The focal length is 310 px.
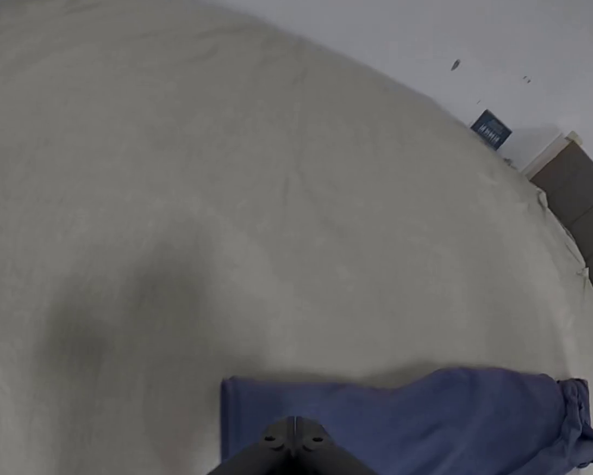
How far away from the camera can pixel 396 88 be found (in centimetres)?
83.9

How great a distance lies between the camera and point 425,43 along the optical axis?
2.860 ft

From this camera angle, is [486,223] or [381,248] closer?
[381,248]

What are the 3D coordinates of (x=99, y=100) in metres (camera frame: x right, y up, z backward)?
(-0.213, 0.160, -0.277)

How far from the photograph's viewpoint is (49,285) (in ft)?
0.508

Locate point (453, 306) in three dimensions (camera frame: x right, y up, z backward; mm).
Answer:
(181, -74, -318)

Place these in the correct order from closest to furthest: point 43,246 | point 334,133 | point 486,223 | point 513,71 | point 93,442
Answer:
point 93,442
point 43,246
point 334,133
point 486,223
point 513,71

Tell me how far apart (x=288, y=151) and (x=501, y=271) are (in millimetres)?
386

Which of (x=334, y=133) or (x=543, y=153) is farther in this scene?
(x=543, y=153)

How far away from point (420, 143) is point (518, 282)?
1.073 ft

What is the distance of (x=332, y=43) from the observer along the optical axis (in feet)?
2.962

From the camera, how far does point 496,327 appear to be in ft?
1.123

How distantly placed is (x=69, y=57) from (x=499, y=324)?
0.697 meters

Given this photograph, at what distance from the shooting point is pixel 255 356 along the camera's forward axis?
18.9 centimetres

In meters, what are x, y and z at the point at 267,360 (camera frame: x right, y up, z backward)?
(-0.019, -0.081, -0.191)

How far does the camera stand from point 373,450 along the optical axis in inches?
6.68

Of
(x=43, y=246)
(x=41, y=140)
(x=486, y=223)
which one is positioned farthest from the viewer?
(x=486, y=223)

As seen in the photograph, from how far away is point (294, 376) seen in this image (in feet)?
0.629

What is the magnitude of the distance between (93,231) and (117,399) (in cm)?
11.9

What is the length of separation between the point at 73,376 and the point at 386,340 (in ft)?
0.772

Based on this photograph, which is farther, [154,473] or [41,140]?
[41,140]

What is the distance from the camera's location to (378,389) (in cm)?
20.8

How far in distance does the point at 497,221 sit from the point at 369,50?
0.715 metres
